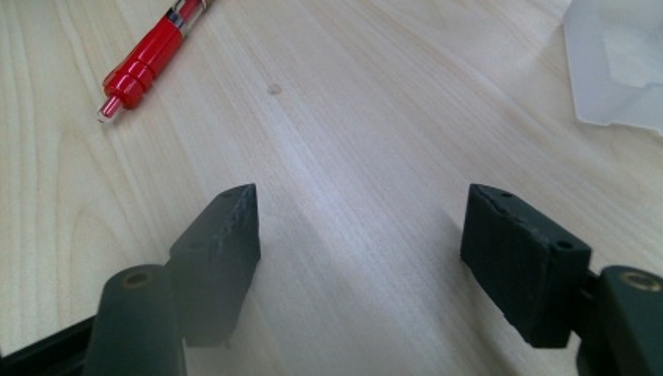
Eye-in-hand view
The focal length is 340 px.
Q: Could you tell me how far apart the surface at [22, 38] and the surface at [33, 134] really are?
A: ~2.6 inches
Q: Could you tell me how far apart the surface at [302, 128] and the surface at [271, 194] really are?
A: ~1.2 inches
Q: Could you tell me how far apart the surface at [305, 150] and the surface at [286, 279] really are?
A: ~1.9 inches
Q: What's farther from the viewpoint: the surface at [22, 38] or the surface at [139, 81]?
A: the surface at [22, 38]
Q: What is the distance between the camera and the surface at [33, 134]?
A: ~5.1 inches
